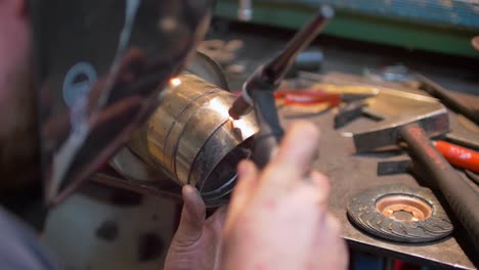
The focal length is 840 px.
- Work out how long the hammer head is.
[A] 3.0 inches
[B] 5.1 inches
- [B]
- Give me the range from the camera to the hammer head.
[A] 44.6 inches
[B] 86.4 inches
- [A]
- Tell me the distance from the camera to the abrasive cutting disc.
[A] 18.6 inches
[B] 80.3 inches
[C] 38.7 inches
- [C]
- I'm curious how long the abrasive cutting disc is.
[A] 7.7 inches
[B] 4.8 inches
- [B]
